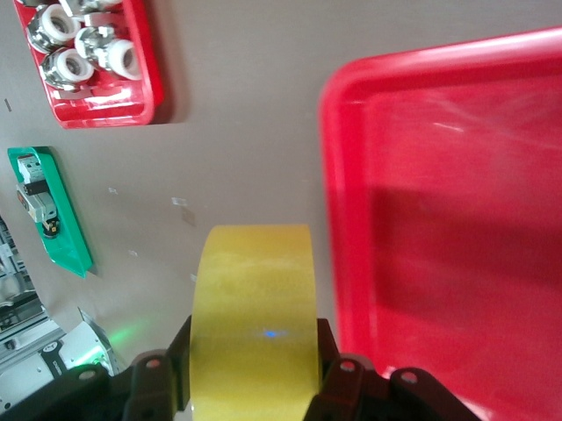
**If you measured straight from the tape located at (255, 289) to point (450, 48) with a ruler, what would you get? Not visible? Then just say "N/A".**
~6.9 in

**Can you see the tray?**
Yes

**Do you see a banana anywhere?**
No

